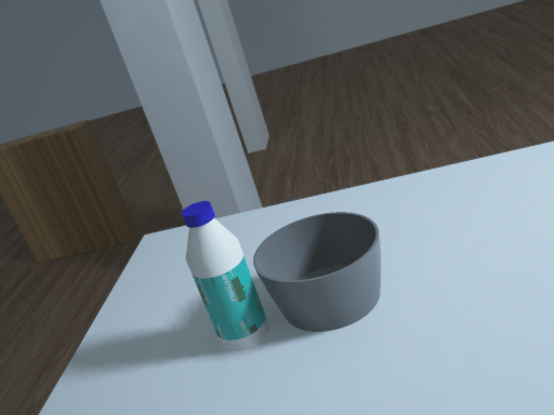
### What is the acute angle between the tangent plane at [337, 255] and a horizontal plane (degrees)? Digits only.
78

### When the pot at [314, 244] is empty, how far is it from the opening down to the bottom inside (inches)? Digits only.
2.5

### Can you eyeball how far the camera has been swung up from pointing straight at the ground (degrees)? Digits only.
66

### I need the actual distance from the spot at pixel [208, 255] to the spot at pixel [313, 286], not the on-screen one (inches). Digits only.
4.2

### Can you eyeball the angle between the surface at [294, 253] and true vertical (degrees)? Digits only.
11

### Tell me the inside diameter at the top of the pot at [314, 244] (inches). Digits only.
5.1

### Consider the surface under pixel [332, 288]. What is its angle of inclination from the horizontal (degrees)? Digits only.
82

